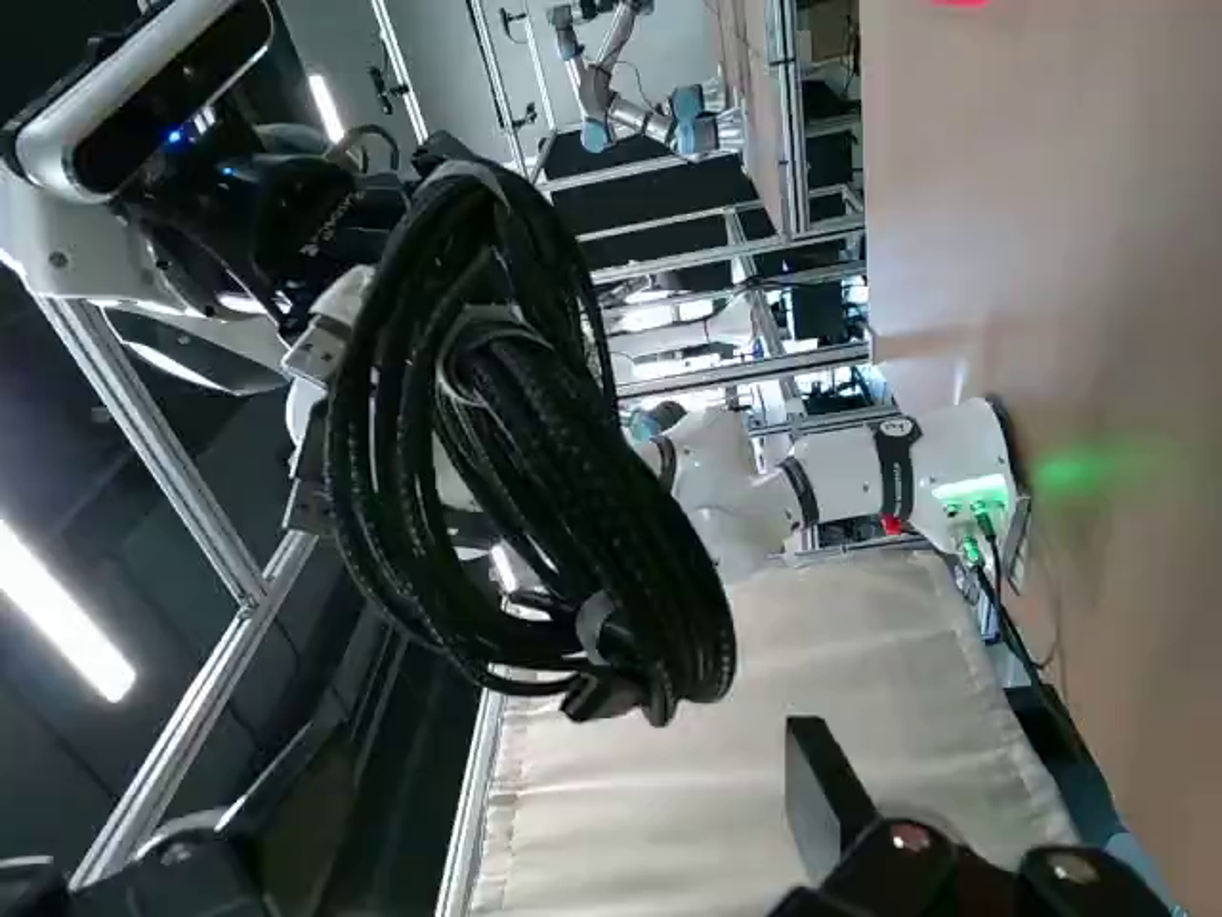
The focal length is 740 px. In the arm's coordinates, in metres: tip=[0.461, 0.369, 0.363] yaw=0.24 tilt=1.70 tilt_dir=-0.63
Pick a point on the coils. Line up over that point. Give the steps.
Coils: at (508, 440)
Where the gripper would land: right of the picture
Gap right in the picture ≈ -0.025 m
Gap up in the picture ≈ -0.061 m
Picture right, in the arm's axes = (cos(yaw), sin(yaw)) = (cos(0.24), sin(0.24)) = (0.971, 0.238)
Picture up, in the arm's axes = (-sin(yaw), cos(yaw)) = (-0.238, 0.971)
Move = gap right × picture right + gap up × picture up = -0.025 × (0.971, 0.238) + (-0.061) × (-0.238, 0.971) = (-0.010, -0.065) m
Target = tip + move = (0.461, 0.369) + (-0.010, -0.065) = (0.451, 0.304) m
Distance to move = √((-0.010)² + (-0.065)²) = 0.066 m
Already lined up (within 0.02 m)? 0.066 ≥ 0.02, so no
